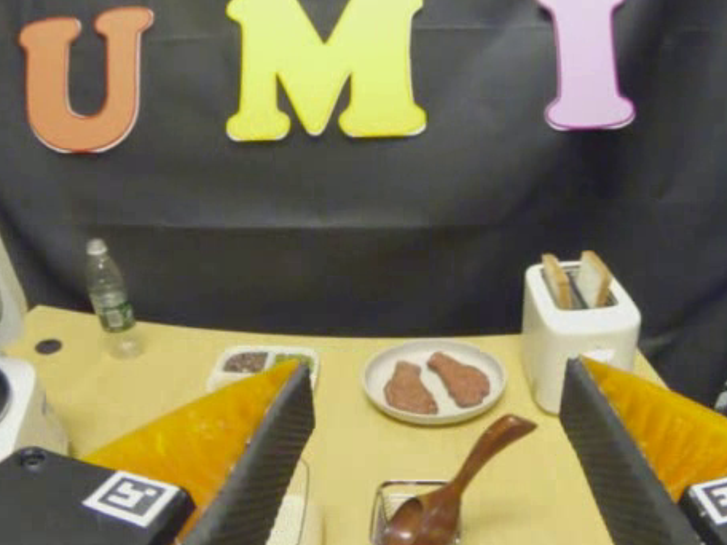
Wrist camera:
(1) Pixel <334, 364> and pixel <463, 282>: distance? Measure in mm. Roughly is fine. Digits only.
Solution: 305
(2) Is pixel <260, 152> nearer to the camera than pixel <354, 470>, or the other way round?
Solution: pixel <354, 470>
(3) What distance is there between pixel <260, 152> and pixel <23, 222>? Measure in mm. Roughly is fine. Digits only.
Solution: 580
